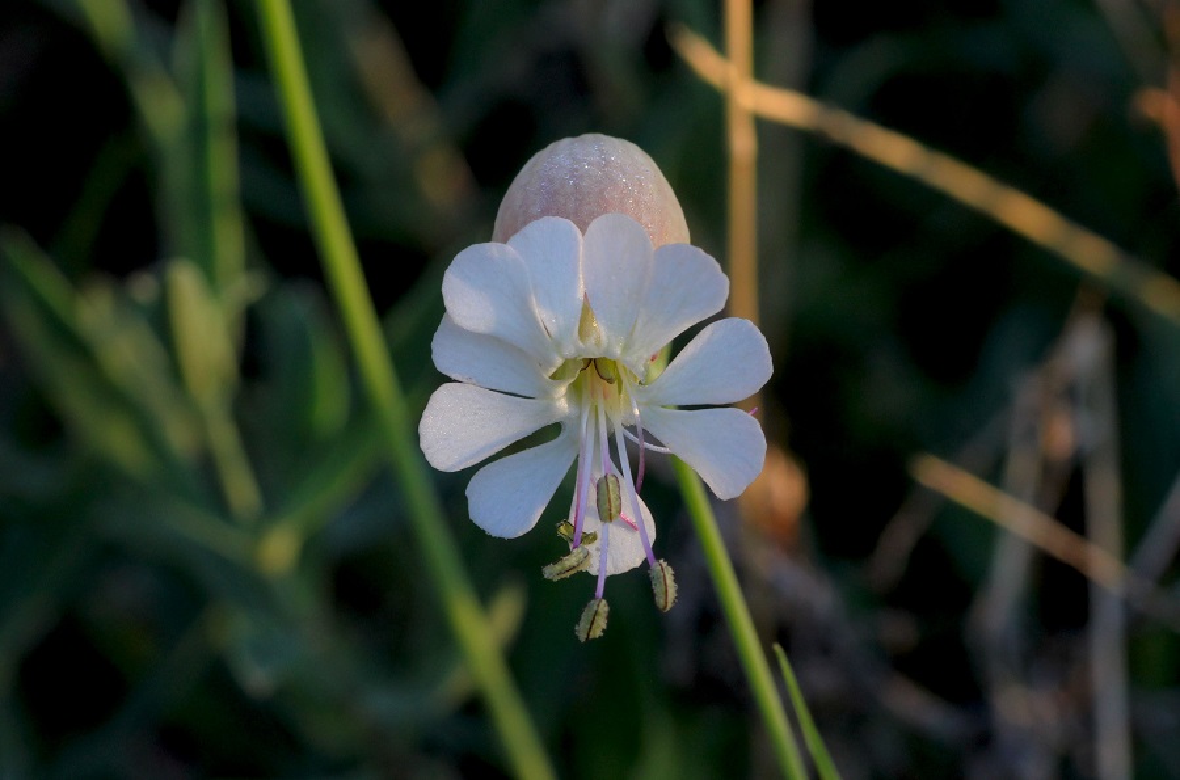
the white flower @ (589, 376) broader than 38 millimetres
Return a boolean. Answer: false
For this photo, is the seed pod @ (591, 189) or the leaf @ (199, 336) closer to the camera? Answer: the seed pod
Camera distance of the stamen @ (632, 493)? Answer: roughly 11.3 centimetres
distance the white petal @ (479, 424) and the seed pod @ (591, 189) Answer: roughly 1.4 centimetres
